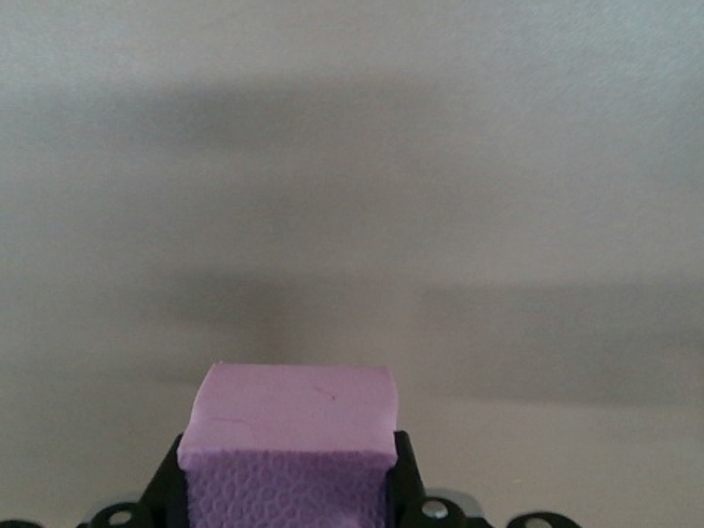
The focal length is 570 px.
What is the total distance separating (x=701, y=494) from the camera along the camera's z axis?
312 millimetres

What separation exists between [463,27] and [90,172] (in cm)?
20.3

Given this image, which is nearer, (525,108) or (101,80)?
(525,108)

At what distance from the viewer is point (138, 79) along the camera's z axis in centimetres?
28.0

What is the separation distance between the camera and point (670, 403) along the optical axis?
297mm

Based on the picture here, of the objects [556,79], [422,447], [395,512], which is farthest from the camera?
[422,447]

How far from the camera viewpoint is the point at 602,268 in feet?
0.916

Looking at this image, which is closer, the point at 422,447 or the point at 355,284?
the point at 355,284

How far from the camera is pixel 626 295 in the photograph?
0.282 meters

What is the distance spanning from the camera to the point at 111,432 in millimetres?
354

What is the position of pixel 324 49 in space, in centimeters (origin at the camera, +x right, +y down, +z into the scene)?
(-1.3, -10.0, 26.4)

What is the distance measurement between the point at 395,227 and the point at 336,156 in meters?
0.046

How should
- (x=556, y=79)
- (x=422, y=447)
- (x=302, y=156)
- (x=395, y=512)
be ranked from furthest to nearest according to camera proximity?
(x=422, y=447)
(x=302, y=156)
(x=556, y=79)
(x=395, y=512)

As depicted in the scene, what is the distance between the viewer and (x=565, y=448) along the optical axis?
12.35 inches

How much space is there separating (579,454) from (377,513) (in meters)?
0.223

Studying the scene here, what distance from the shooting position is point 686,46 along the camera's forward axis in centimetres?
24.3

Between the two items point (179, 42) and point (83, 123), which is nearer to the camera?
point (179, 42)

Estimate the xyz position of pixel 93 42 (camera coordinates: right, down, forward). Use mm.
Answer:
(-129, -111, 277)

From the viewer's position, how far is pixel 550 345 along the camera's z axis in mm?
296

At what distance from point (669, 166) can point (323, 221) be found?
0.531ft

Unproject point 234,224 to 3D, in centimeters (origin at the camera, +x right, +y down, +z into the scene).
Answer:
(-6.2, -2.1, 29.8)

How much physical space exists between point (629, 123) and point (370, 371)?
0.582ft

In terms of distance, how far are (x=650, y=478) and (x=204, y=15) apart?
1.083 feet
